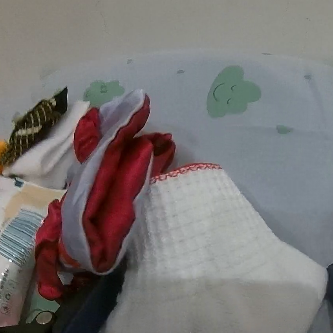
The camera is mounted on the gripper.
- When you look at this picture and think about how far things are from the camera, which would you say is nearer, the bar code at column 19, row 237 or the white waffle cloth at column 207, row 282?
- the white waffle cloth
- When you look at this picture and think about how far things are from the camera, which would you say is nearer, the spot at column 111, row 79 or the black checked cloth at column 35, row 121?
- the black checked cloth at column 35, row 121
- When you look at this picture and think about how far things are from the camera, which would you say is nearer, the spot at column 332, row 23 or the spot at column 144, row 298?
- the spot at column 144, row 298
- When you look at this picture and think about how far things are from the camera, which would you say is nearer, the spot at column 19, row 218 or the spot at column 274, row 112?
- the spot at column 19, row 218
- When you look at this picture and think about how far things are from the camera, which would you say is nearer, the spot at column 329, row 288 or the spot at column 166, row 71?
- the spot at column 329, row 288
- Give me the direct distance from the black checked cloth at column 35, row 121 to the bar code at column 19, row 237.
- 8.4 centimetres
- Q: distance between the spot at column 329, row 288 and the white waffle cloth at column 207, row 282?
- 5.7 centimetres
